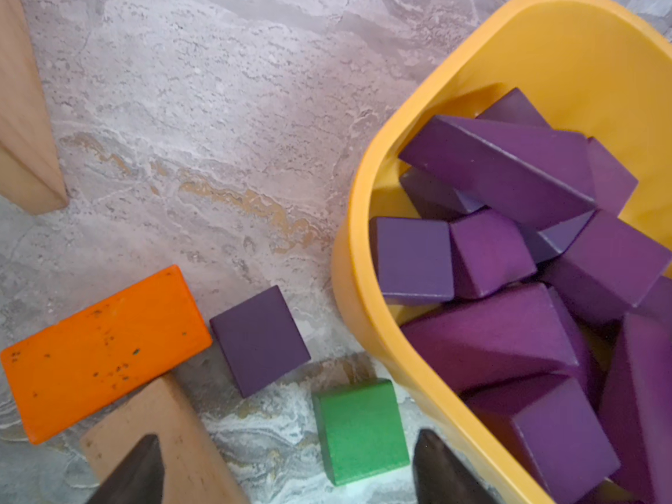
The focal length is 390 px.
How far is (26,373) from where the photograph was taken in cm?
11.2

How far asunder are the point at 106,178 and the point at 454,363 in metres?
0.161

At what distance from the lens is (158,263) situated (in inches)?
6.14

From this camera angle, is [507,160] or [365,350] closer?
[507,160]

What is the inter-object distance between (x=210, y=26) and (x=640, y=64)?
0.188 meters

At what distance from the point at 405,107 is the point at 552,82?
0.104m

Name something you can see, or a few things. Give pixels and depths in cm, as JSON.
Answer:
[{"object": "tan block", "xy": [184, 465], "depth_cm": 12.1}]

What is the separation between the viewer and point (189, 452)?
0.121 metres

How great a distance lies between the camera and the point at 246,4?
19.1 centimetres

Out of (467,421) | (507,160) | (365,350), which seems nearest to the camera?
(467,421)

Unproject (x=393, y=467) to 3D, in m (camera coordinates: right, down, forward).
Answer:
(0.020, 0.075, 0.155)

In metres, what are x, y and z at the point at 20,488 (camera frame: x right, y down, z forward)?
(-0.111, 0.078, 0.129)

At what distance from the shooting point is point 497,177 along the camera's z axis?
14.7 cm

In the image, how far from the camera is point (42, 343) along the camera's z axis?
11.4 cm

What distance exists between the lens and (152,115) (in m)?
0.167

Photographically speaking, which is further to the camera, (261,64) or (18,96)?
(261,64)

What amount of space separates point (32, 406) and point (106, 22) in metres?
0.158

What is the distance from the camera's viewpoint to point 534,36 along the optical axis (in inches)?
6.48
